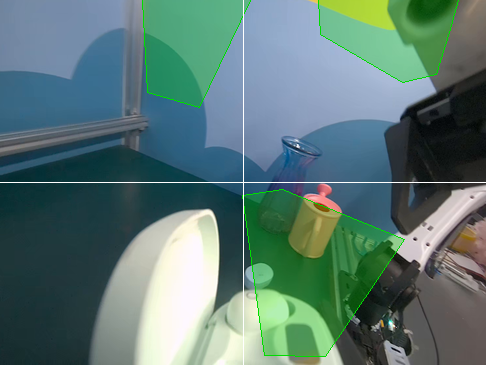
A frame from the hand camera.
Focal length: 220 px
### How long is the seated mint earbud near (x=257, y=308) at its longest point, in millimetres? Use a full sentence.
At its longest, the seated mint earbud near (x=257, y=308) measures roughly 23 millimeters.

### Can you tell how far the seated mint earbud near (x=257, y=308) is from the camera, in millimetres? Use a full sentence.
The camera's distance to the seated mint earbud near (x=257, y=308) comes out to 77 millimeters.

